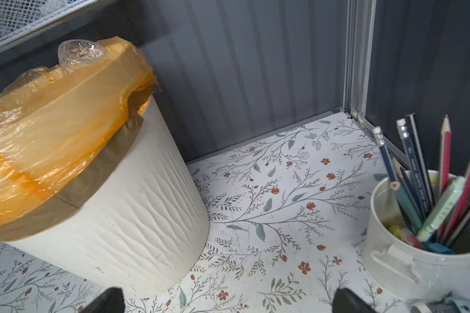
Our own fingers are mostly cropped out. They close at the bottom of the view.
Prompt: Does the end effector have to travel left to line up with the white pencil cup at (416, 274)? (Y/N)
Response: N

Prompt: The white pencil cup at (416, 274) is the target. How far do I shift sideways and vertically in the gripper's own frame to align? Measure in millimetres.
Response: Right by 174 millimetres / down by 76 millimetres.

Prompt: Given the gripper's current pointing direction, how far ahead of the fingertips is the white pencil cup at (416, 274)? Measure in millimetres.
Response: Approximately 75 millimetres.

